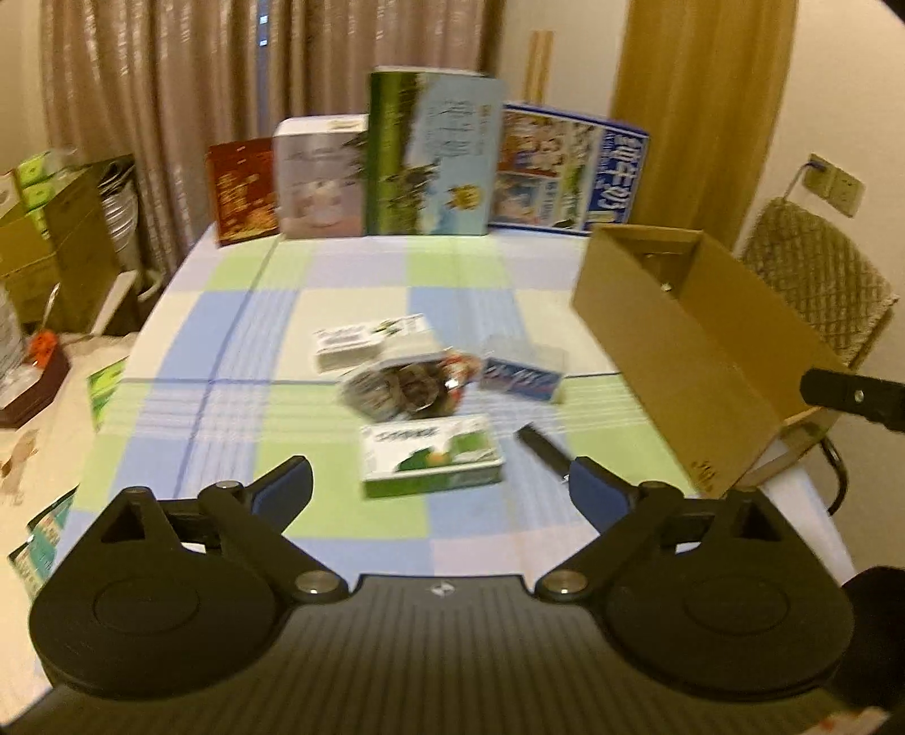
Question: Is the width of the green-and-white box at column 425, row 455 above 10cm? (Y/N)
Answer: N

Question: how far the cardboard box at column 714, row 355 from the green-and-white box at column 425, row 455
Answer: 26.6cm

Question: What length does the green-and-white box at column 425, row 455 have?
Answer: 11.2cm

